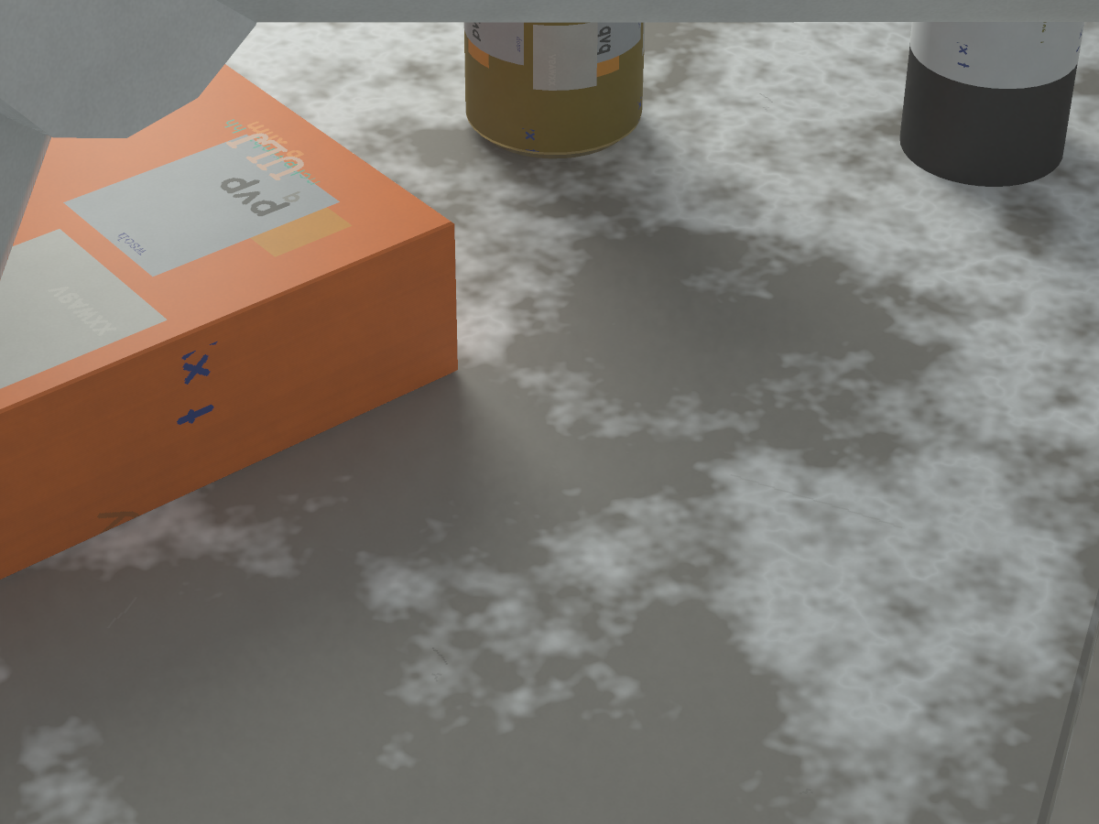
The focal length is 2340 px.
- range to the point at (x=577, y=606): 0.66m.
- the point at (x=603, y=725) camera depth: 0.62m.
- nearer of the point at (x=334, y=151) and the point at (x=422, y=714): The point at (x=422, y=714).
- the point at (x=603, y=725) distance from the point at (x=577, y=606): 0.05m.
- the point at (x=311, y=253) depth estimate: 0.70m.
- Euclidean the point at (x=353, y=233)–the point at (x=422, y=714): 0.16m.
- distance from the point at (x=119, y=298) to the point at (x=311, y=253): 0.06m.
